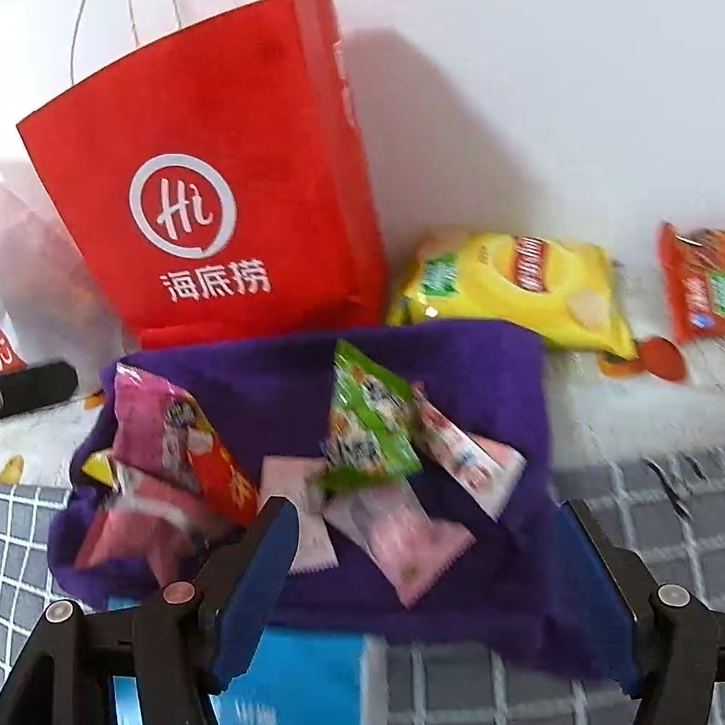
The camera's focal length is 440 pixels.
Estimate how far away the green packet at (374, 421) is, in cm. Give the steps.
True span ~ 4.7 cm
Edges: (328, 418), (414, 424)
Apparent span = sqrt((414 - 328)**2 + (424 - 418)**2) = 86 px
Distance from the camera = focal length * true span / apparent span = 440 * 4.7 / 86 = 24.0 cm
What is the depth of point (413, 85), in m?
0.288
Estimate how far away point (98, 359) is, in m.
0.338
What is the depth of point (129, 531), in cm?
20.0
